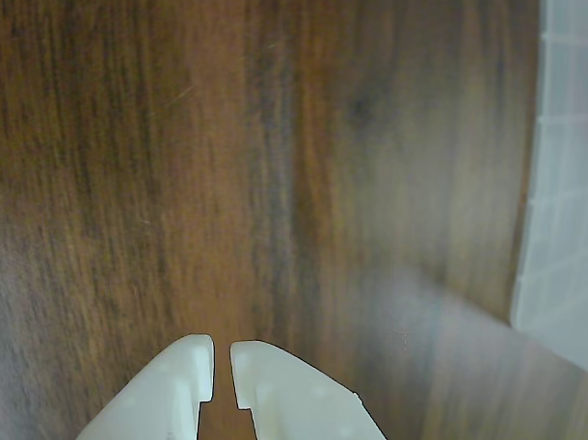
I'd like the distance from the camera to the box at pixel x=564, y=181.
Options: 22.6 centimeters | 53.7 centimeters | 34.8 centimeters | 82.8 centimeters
22.6 centimeters
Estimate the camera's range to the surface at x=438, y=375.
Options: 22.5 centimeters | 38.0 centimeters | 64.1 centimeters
22.5 centimeters
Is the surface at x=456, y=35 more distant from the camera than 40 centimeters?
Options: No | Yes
No
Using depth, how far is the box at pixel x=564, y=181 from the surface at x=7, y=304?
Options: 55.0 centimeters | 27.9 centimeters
27.9 centimeters
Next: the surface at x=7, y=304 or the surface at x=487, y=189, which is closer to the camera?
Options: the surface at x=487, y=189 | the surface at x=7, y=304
the surface at x=7, y=304
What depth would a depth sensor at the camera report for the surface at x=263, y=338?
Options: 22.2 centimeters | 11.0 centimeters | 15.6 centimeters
15.6 centimeters
